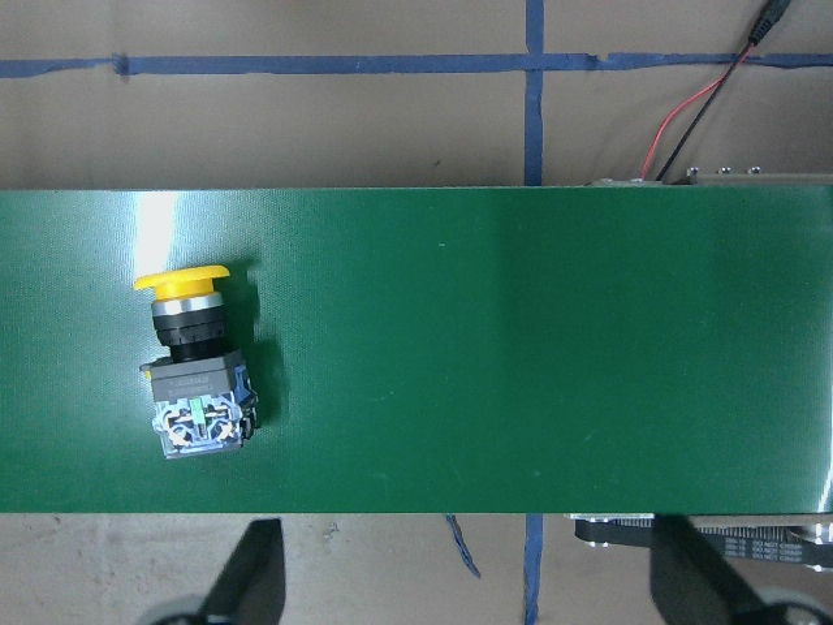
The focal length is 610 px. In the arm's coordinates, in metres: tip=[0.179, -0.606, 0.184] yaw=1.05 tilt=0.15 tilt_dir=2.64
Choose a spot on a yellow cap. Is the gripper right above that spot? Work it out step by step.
Yellow cap: pixel (184, 283)
Where the gripper would land: (447, 446)
Gap right in the picture ≈ -0.112 m
Gap up in the picture ≈ 0.076 m
Picture right, in the arm's axes = (cos(yaw), sin(yaw)) = (cos(1.05), sin(1.05)) = (0.498, 0.867)
Picture up, in the arm's axes = (-sin(yaw), cos(yaw)) = (-0.867, 0.498)
Move = gap right × picture right + gap up × picture up = -0.112 × (0.498, 0.867) + 0.076 × (-0.867, 0.498) = (-0.122, -0.059) m
New position = tip + move = (0.179, -0.606) + (-0.122, -0.059) = (0.057, -0.665) m
Distance to move = √((-0.122)² + (-0.059)²) = 0.136 m
Lined up (within 0.02 m)? 0.136 ≥ 0.02, so no
